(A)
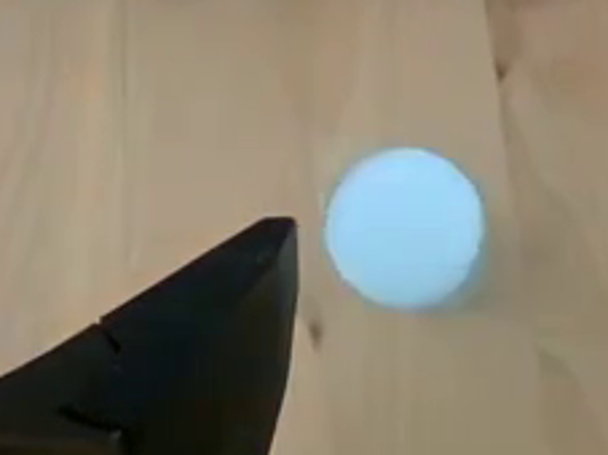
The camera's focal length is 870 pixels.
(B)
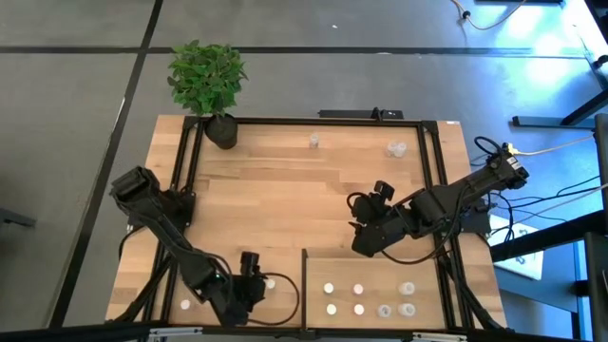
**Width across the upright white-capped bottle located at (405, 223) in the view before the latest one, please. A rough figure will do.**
27 millimeters.

